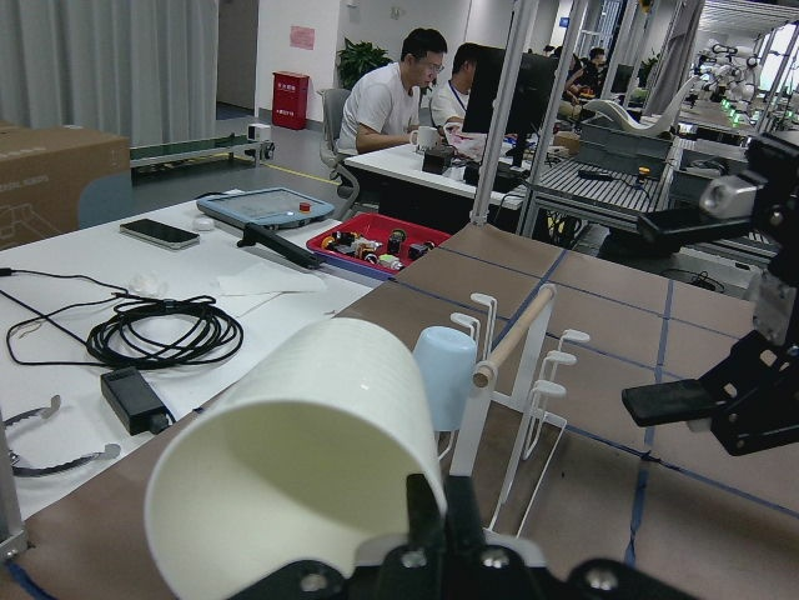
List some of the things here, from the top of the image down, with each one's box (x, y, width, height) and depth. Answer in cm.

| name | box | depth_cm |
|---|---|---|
| blue tablet device | [196, 188, 139, 41] | 142.9 |
| red plastic tray | [306, 214, 145, 66] | 144.2 |
| smartphone | [120, 219, 80, 31] | 125.9 |
| white cup rack | [449, 284, 140, 252] | 52.1 |
| coiled black cable | [86, 295, 157, 75] | 92.3 |
| light blue cup | [413, 326, 64, 105] | 54.2 |
| black power adapter | [101, 368, 69, 67] | 72.0 |

